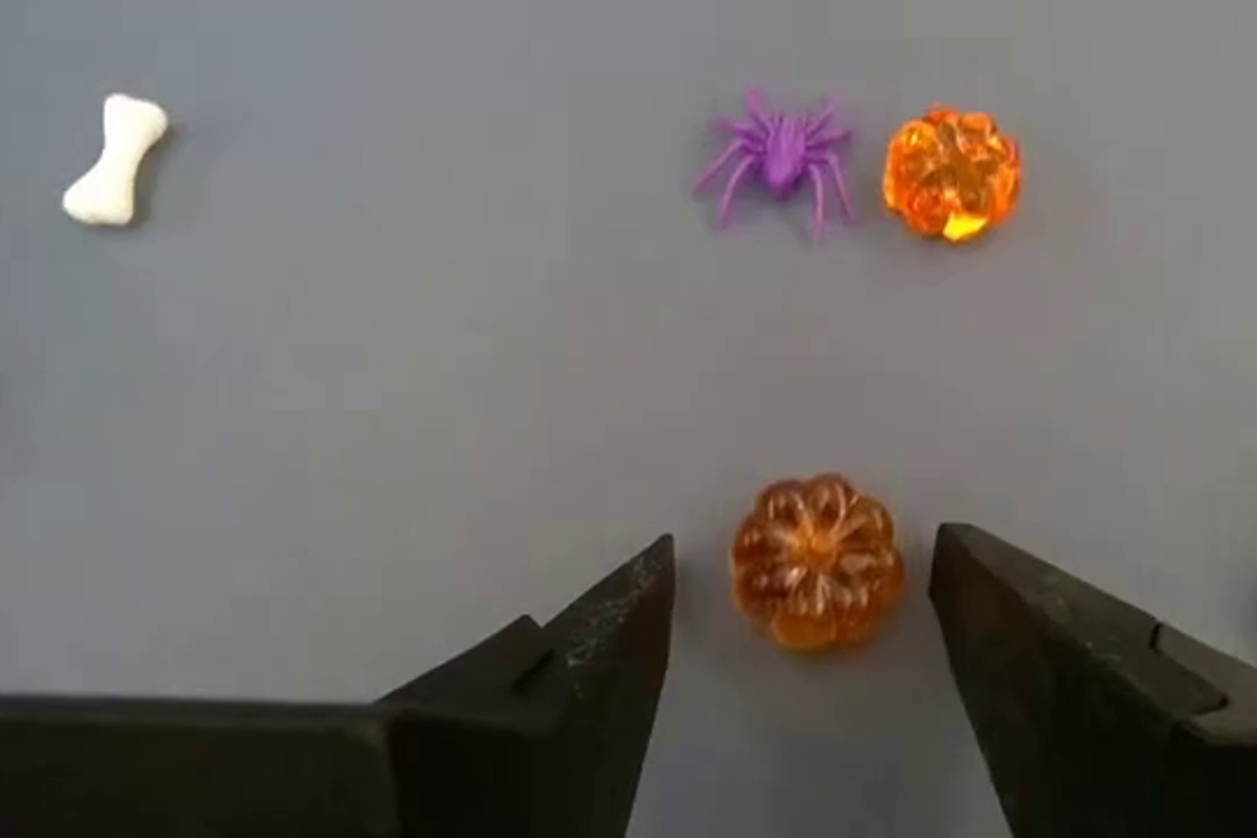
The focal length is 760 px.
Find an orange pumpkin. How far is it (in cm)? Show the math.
Position in the image: (820, 562)
Opposite edges: (803, 479), (827, 650)
Size in the image = sqrt((827 - 803)^2 + (650 - 479)^2) = 173 px
Real size ≈ 2.4 cm
Depth = focal length * real size / size in the image = 760 * 2.4 / 173 = 10.5 cm
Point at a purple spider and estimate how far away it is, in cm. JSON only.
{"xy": [773, 154], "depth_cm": 13.2}
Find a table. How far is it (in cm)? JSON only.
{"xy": [392, 399], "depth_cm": 11.7}
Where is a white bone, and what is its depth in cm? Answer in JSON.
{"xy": [108, 161], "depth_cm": 12.8}
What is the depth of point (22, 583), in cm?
10.5
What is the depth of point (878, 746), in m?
0.100
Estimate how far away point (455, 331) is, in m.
0.121
